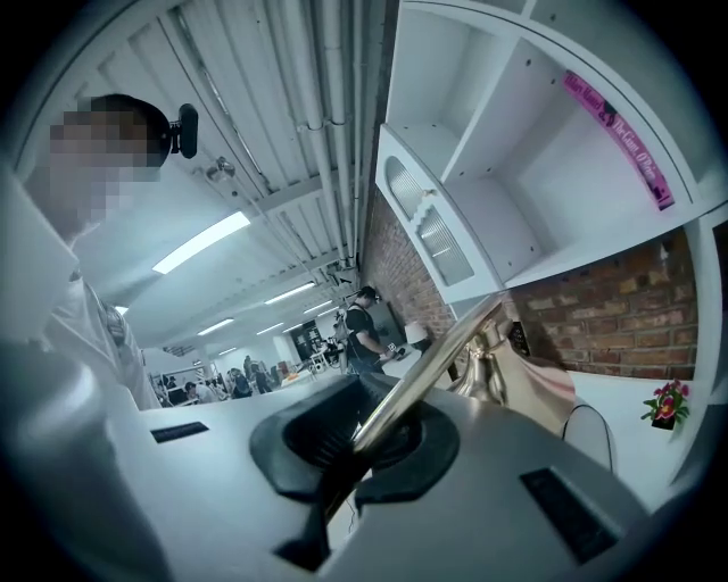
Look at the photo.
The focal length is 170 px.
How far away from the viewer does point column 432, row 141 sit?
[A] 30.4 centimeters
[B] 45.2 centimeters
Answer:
[B] 45.2 centimeters
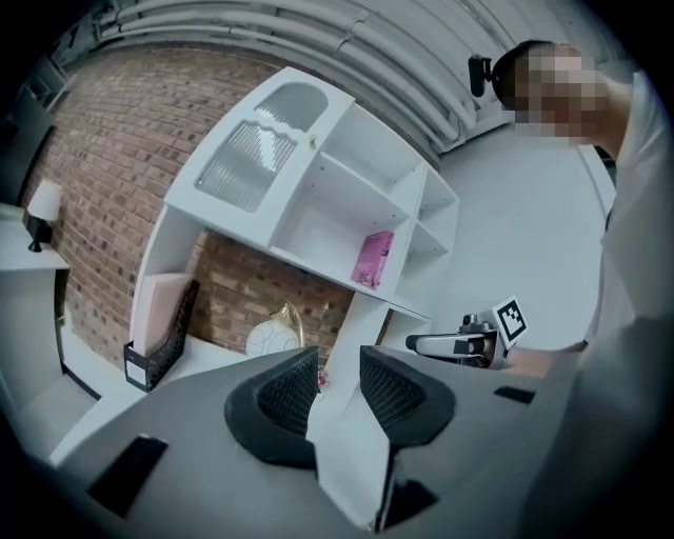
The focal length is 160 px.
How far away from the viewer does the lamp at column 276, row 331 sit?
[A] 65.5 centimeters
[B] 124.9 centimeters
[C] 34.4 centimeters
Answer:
[C] 34.4 centimeters
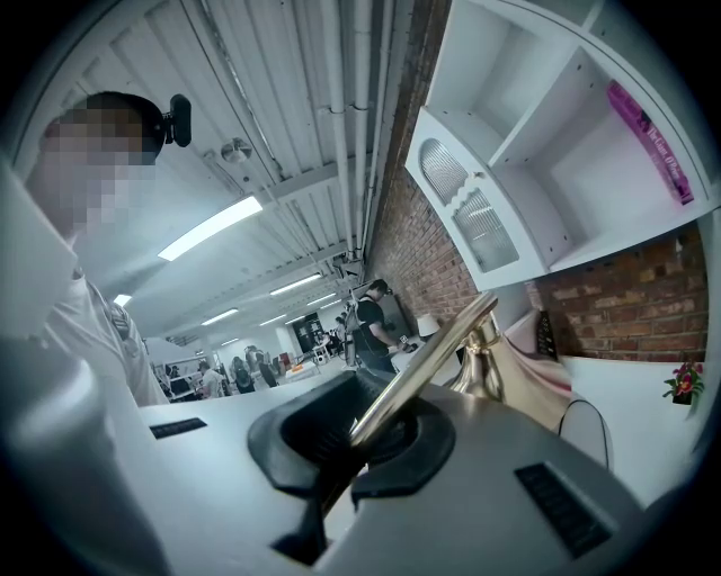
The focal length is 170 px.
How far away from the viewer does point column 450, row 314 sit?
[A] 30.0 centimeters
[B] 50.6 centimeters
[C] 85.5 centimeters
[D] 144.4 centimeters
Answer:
[D] 144.4 centimeters
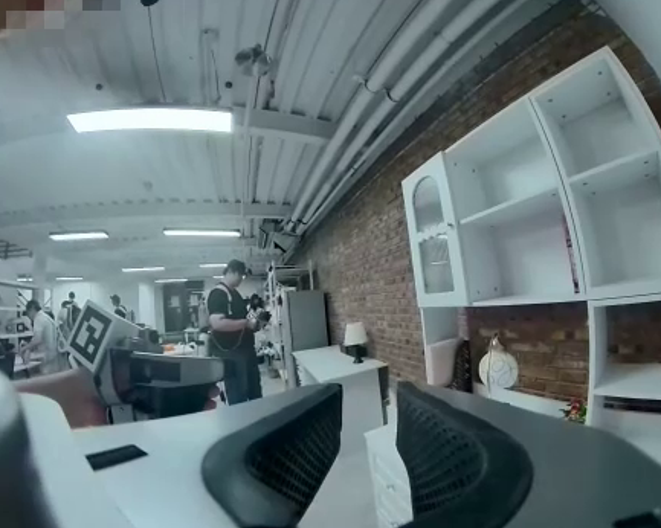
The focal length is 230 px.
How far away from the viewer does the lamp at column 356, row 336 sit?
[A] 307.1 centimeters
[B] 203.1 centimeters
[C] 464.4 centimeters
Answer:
[B] 203.1 centimeters
